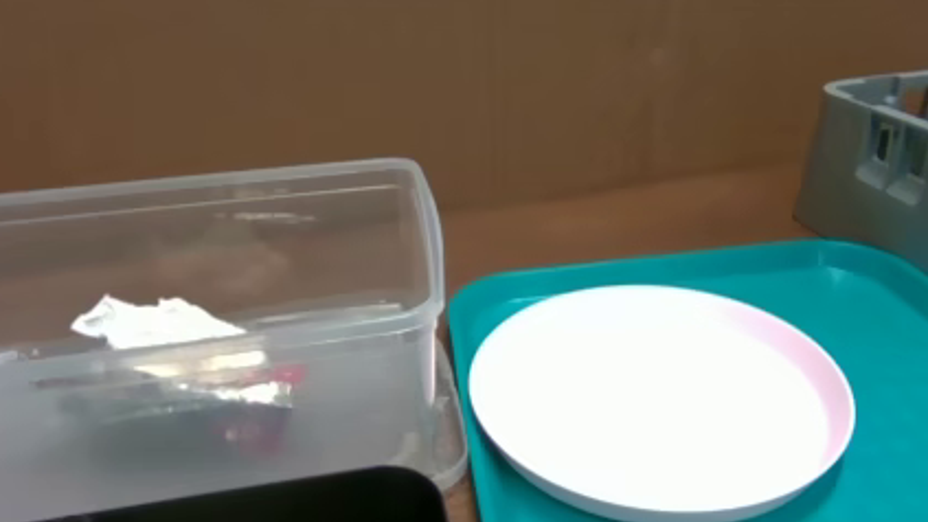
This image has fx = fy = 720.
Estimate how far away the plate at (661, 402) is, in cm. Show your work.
Actual span ≈ 18.2 cm
Edges: (472, 405), (852, 405)
Apparent span = 852 − 472 = 380 px
Depth = focal length × actual span / apparent span = 720 × 18.2 / 380 = 34.5 cm
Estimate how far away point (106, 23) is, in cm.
50.9
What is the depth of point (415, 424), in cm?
31.6
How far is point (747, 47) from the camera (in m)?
0.618
